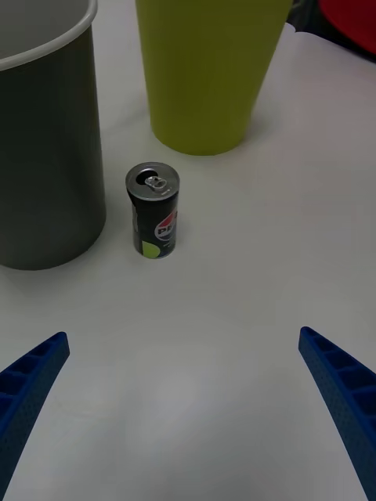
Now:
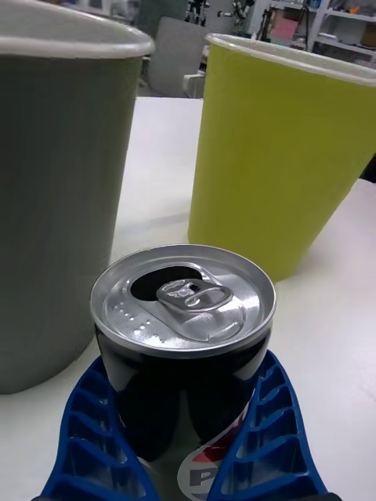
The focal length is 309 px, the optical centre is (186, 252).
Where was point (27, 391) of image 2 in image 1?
[77, 260]
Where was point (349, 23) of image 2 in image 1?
out of view
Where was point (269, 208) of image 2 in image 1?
[208, 93]
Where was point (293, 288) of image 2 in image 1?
[241, 153]
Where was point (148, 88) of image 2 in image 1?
out of view
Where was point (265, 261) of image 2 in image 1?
[215, 136]
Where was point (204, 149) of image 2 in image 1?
[146, 51]
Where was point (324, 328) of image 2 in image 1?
[266, 177]
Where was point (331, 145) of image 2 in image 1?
[243, 30]
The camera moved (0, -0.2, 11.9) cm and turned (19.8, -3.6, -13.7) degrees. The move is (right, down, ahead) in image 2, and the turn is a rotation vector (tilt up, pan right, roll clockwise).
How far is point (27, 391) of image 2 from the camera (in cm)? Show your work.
Match in image 1: (77, 260)
Lens distortion: small
Without the rotation = (77, 260) rotated by (-19.8, 3.6, 13.7) degrees = (81, 344)
Disparity in x = 81 − 27 = 54 px
Pixels from centre = 81 − 186 = -105 px
Depth = (focal length × move right − pixels from centre × move ahead) ÷ disparity = (309 × 0 − (-105) × 11.9) ÷ 54 = (0 − (-1249.5)) ÷ 54 = 1249.5 ÷ 54 = 23.1 cm
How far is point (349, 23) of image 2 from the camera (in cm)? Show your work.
Match in image 1: out of view, so can't triangulate
Depth by eye ≈ 326.4 cm
